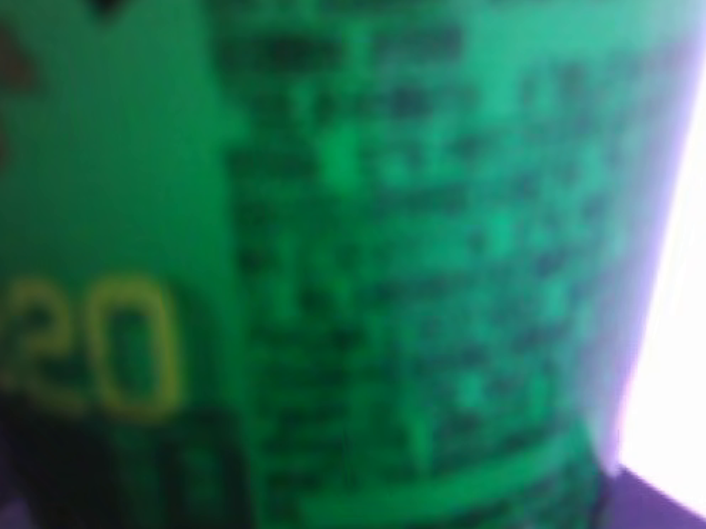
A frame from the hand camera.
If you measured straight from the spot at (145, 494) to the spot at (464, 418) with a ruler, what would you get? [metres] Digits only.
0.025
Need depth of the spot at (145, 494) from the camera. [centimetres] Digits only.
5.4
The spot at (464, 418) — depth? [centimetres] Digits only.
5.3
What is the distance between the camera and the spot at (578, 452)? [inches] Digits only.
2.4
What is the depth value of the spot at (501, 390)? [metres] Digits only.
0.053
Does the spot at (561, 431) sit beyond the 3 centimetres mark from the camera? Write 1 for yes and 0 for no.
1
